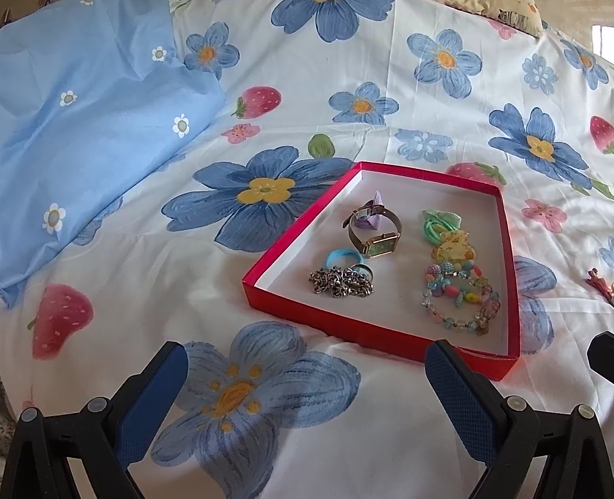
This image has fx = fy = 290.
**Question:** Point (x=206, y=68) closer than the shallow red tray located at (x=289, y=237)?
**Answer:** no

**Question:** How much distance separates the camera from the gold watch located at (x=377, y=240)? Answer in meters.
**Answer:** 0.265 m, roughly.

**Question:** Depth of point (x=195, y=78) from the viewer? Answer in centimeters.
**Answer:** The depth is 57.3 cm.

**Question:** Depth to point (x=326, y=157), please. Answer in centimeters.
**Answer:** Depth: 47.5 cm.

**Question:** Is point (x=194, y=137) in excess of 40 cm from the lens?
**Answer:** yes

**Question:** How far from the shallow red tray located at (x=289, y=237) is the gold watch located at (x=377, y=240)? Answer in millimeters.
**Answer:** Around 85 mm, point to point.

